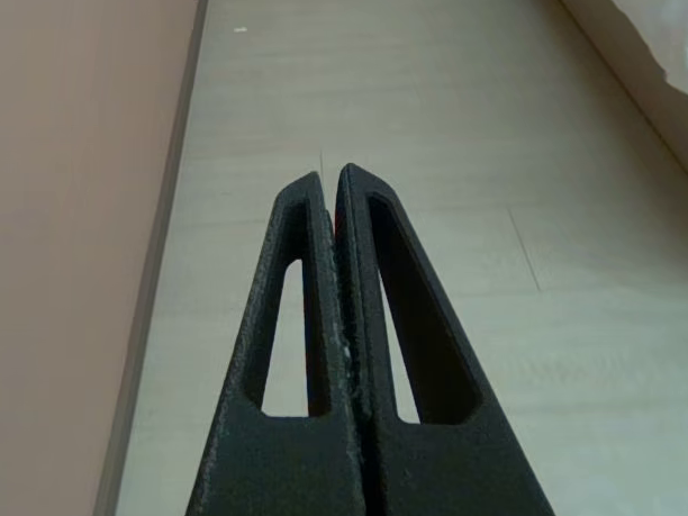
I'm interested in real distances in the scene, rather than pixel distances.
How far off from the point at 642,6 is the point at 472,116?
0.48 m

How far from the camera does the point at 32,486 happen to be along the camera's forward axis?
60.4 centimetres

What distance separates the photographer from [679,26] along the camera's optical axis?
838mm

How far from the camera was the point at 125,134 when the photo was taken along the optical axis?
38.35 inches

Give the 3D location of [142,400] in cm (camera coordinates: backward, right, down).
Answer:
(-93.5, -26.3, 18.5)

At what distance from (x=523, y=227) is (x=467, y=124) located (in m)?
0.30

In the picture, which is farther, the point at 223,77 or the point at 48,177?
the point at 223,77

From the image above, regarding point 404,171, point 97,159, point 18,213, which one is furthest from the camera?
point 404,171

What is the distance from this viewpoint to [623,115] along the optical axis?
4.542ft

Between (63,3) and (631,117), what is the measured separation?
1030 mm

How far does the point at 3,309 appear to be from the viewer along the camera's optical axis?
1.862 ft

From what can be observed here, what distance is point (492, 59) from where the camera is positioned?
1.55 metres

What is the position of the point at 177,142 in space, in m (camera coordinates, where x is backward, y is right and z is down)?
(-1.309, -0.307, -0.212)

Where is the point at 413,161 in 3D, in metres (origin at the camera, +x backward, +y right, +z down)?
(-1.299, 0.117, -0.170)

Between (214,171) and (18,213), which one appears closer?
(18,213)

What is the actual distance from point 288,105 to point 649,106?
25.92 inches

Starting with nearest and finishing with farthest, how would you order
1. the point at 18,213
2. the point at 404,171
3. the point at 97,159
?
the point at 18,213, the point at 97,159, the point at 404,171

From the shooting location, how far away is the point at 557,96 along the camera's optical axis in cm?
143.7

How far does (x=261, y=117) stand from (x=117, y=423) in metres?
0.75

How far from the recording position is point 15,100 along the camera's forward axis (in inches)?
24.24

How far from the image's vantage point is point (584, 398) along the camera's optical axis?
931 millimetres

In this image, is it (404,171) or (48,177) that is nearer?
(48,177)

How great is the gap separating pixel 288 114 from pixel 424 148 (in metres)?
0.28
